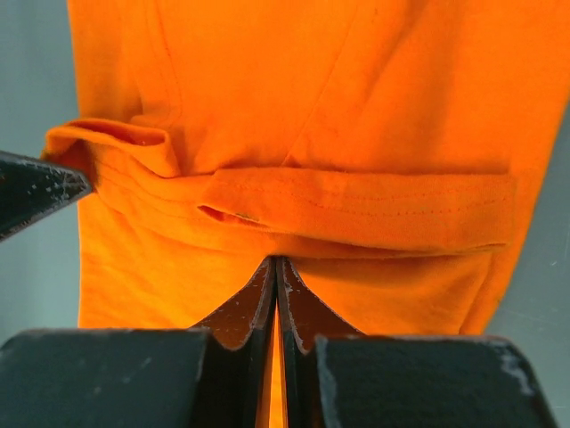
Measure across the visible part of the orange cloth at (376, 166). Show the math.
True span ≈ 21.1 cm
Endpoints: (80, 166), (546, 166)
Apparent span = 546 - 80 = 466 px
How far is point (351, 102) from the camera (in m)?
0.133
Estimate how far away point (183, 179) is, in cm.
15.2
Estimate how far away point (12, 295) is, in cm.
30.3
